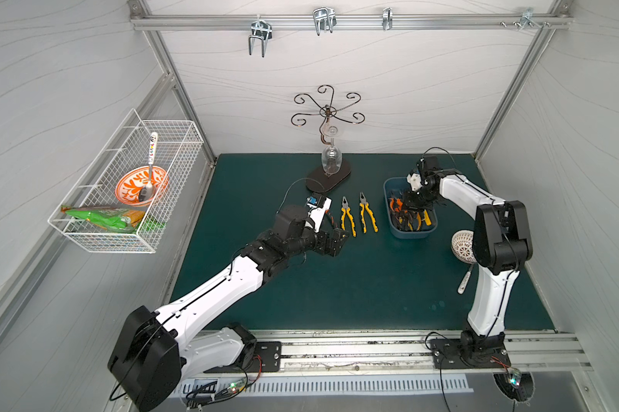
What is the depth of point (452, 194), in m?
0.701
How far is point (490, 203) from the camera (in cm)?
58.7
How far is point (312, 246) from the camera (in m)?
0.699
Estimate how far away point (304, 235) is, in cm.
66.7
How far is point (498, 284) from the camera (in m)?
0.581
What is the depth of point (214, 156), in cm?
126.5
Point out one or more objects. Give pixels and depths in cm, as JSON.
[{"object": "large yellow black pliers", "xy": [364, 204], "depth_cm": 106.2}, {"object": "dark oval stand base", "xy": [316, 180], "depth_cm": 112.6}, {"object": "clear wine glass", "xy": [331, 159], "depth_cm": 99.4}]
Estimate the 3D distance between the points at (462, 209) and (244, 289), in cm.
51.4
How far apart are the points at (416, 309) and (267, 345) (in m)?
0.437
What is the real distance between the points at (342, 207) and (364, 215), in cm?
8.8
